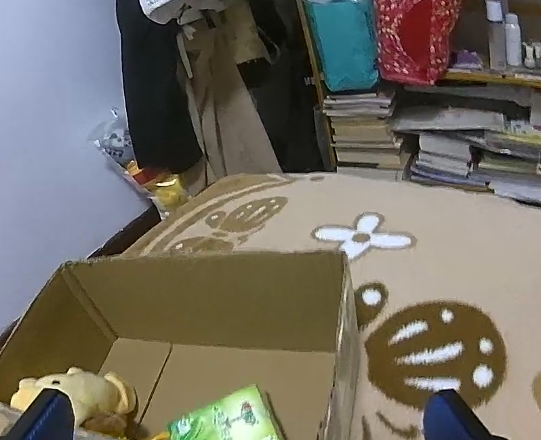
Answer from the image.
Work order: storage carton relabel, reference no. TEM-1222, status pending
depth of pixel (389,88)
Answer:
The distance between the lens and pixel (389,88) is 1073 mm.
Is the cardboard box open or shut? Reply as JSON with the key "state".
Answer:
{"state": "open"}
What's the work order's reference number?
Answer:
TEM-1222
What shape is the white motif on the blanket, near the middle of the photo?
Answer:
It is shaped like a flower with four petals.
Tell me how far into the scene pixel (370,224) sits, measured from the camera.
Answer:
By my estimate, pixel (370,224) is 474 mm from the camera.
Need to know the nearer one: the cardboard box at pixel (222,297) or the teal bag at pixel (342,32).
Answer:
Looking at the cardboard box at pixel (222,297) and the teal bag at pixel (342,32), what sits nearer the lens is the cardboard box.
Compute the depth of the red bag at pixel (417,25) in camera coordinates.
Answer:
From where the picture was taken, the red bag at pixel (417,25) is about 845 mm away.
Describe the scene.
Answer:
An open cardboard box holding a plush toy and a green packet sits in front of a tan blanket with brown and white patterns. Behind it, clothes hang by a pale wall, and shelves hold stacks of books and papers with a teal bag and a red bag above them.
